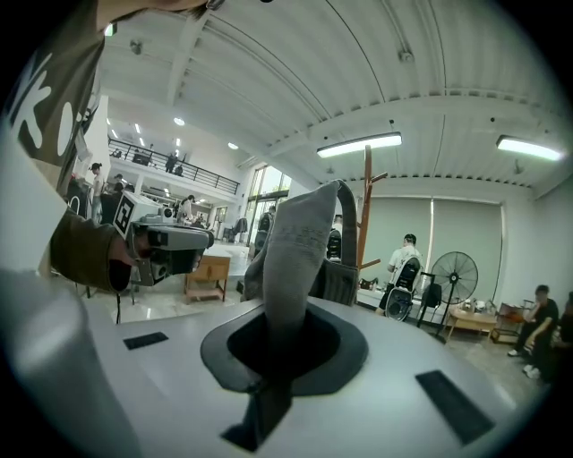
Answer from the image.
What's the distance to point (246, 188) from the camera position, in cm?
723.6 cm
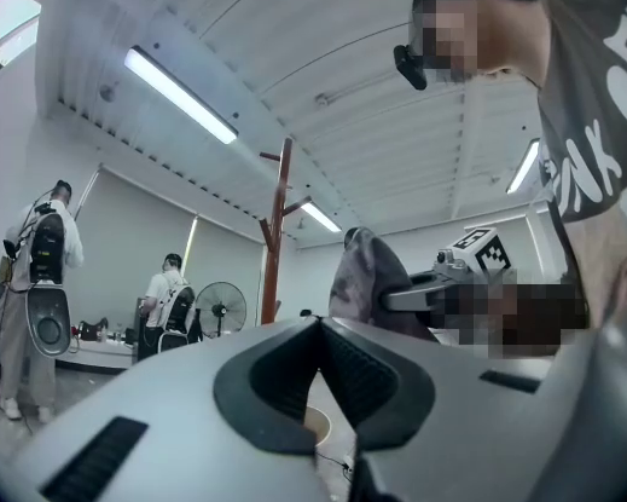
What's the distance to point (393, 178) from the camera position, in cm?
248.3 cm
